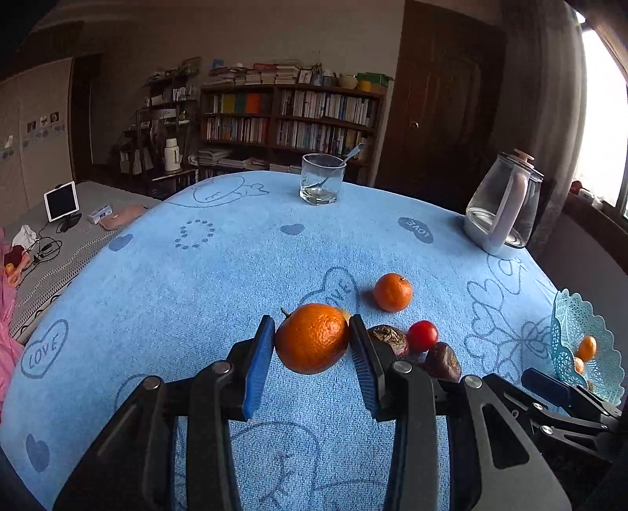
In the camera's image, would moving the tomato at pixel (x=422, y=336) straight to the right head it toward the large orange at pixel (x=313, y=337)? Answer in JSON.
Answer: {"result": "no"}
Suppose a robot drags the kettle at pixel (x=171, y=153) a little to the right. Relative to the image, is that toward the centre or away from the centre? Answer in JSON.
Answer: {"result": "toward the centre"}
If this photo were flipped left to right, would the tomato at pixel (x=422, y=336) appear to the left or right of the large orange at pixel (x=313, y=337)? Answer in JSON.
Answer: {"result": "left"}
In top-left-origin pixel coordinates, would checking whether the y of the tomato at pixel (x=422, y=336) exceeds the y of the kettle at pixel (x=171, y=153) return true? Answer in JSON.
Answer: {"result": "yes"}
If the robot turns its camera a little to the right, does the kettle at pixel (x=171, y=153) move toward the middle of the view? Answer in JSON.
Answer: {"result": "no"}
